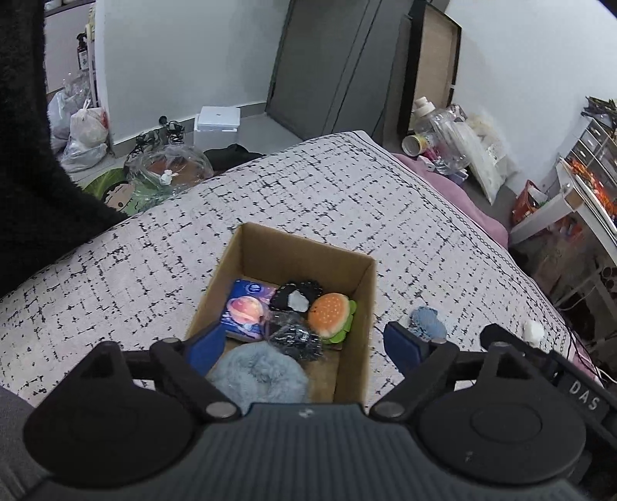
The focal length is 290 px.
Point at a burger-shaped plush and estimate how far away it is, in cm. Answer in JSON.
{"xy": [331, 313], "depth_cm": 30.9}
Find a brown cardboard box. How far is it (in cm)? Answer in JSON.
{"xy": [260, 253], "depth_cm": 33.1}
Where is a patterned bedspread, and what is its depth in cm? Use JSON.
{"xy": [134, 286], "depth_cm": 31.8}
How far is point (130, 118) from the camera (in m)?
0.995
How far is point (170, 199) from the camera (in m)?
0.409
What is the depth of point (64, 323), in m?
0.257
